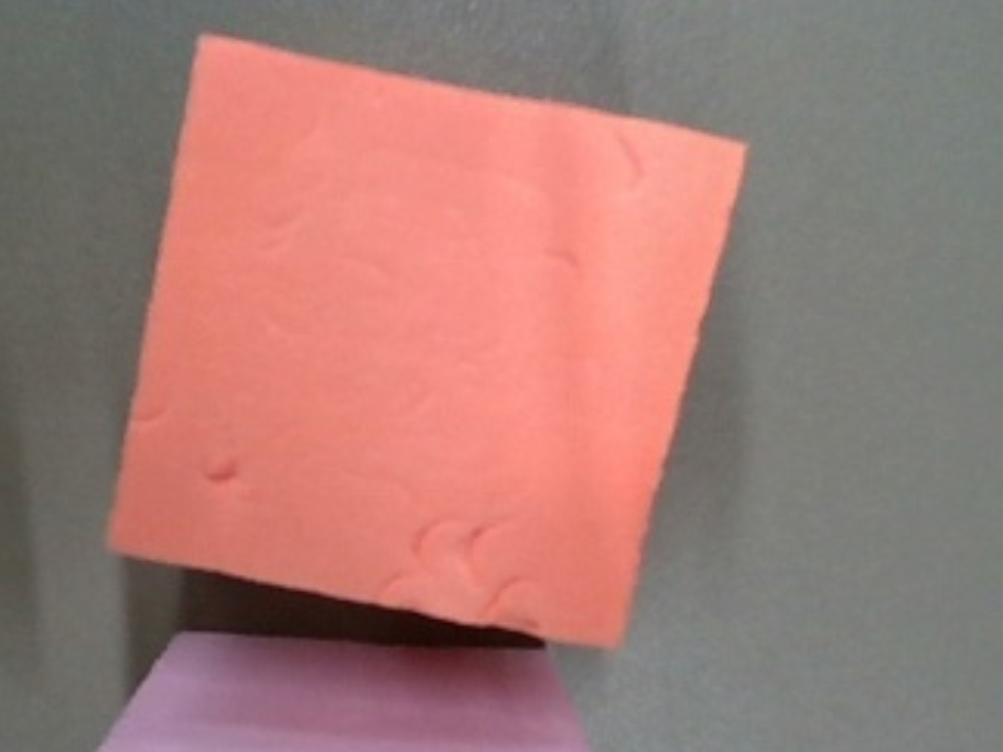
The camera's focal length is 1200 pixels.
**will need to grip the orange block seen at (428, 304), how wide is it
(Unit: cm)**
The true width of the orange block seen at (428, 304) is 6.0 centimeters.

